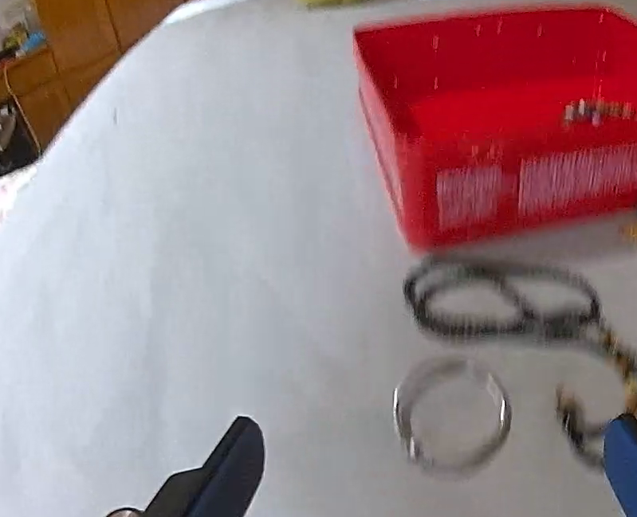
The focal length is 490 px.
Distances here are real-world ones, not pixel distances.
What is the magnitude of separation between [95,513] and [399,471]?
0.14 metres

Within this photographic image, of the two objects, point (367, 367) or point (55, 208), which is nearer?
point (367, 367)

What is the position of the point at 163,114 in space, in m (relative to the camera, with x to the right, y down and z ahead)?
(-0.179, -0.159, 0.512)

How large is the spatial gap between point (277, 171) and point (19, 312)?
22.2 centimetres

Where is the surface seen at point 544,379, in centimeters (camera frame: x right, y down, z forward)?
(9.4, 5.1, 18.4)

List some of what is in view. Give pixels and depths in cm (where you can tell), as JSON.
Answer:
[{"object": "white bed", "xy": [244, 223], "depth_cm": 31.6}, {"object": "red box", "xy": [560, 191], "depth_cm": 23.4}, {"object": "clear bangle", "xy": [451, 414]}]

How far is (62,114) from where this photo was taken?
224.6 cm

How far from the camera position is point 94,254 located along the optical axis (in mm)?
336

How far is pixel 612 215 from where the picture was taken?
245 mm

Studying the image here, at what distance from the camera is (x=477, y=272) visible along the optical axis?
0.24 meters

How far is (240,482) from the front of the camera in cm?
9.9

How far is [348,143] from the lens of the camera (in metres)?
0.36

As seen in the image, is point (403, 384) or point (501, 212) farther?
point (501, 212)

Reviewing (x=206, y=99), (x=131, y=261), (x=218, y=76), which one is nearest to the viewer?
(x=131, y=261)

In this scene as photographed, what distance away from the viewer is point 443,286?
23.7cm

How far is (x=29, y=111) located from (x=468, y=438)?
274.5cm

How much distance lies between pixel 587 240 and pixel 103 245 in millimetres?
325

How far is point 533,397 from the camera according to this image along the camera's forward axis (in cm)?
18.0
